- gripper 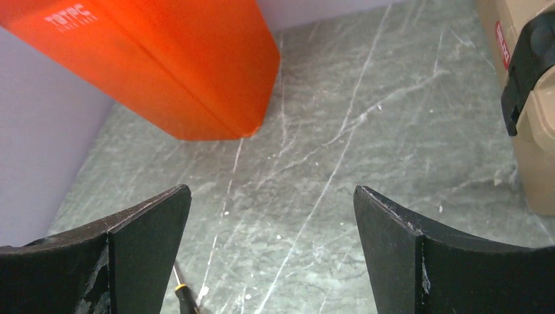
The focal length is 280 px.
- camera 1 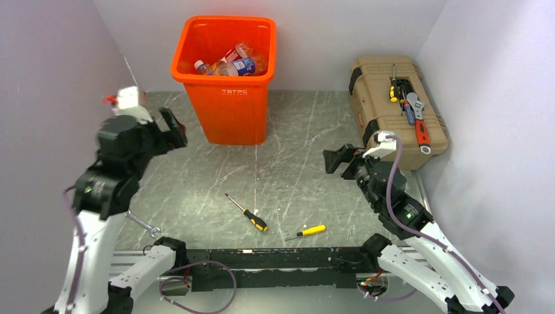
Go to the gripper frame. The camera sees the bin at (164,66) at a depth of 15.2 inches.
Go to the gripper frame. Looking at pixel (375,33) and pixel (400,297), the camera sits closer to pixel (400,297).
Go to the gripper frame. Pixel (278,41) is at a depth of 26.1 inches.
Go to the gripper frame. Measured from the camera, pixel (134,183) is 24.9 inches away.
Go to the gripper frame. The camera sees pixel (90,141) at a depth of 31.4 inches.
